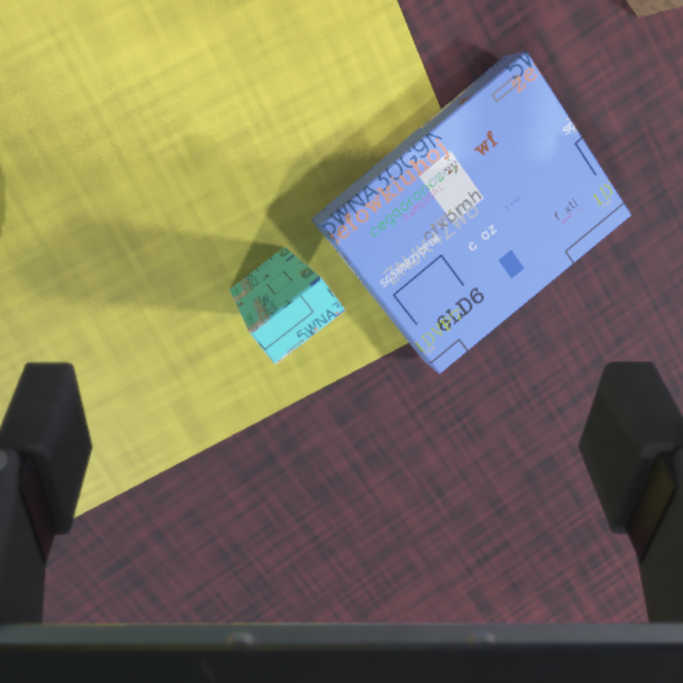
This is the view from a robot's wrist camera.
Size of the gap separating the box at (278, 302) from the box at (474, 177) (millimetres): 17
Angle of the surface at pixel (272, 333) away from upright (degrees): 90
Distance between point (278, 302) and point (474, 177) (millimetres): 111
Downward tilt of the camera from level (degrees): 71
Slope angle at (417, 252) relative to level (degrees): 0
